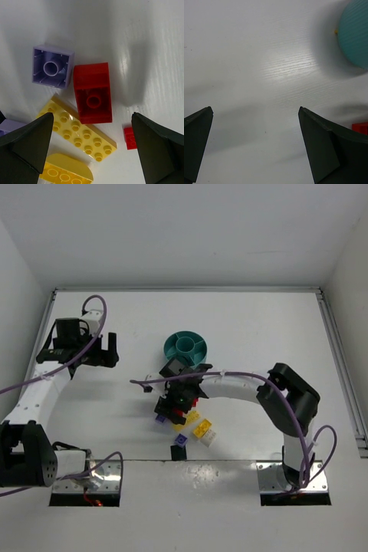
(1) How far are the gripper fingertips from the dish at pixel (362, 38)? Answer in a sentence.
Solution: The dish at pixel (362, 38) sits 199 mm from the gripper's fingertips.
